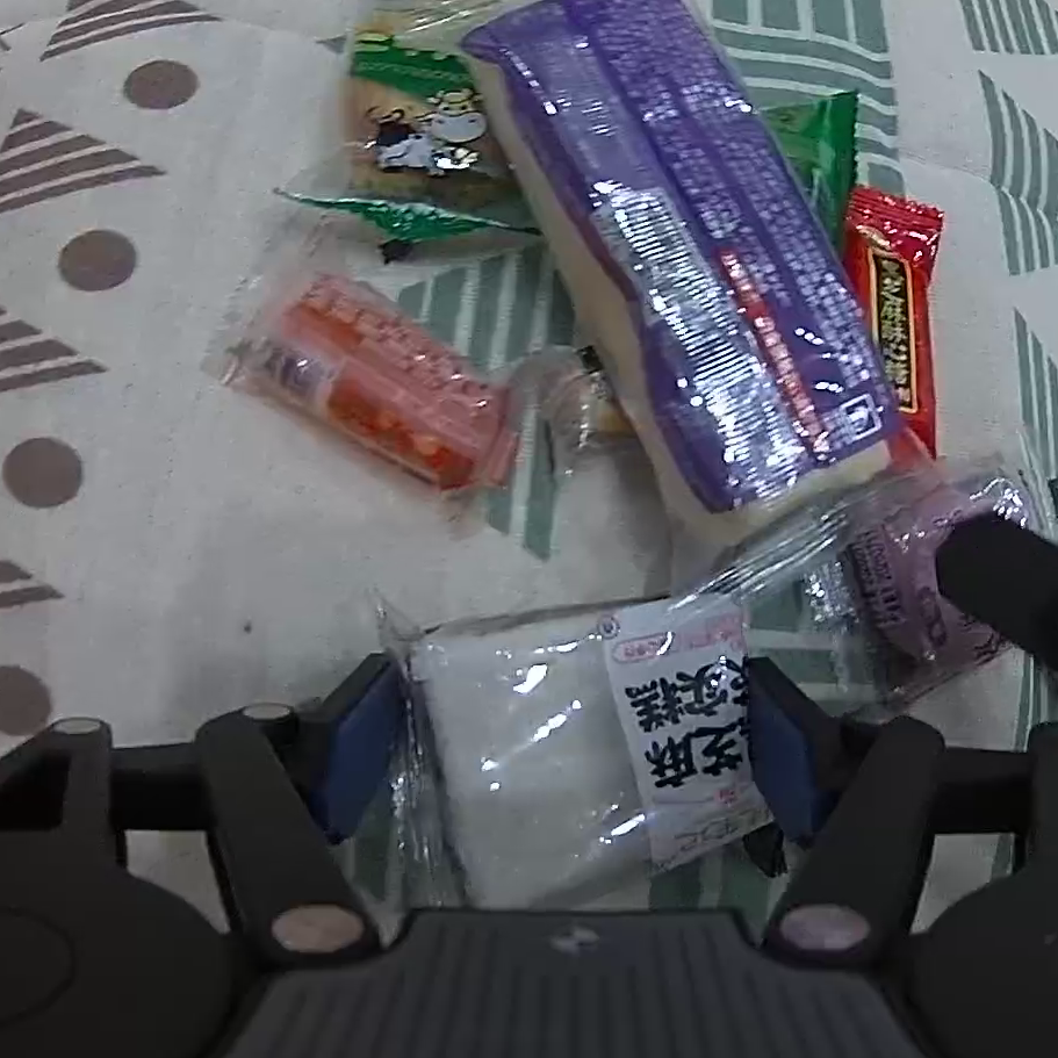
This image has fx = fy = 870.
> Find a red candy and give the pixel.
(897, 308)
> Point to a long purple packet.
(677, 251)
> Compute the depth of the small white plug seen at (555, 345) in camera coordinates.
Not in view.
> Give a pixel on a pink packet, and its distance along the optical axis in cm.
(368, 380), 15.8 cm
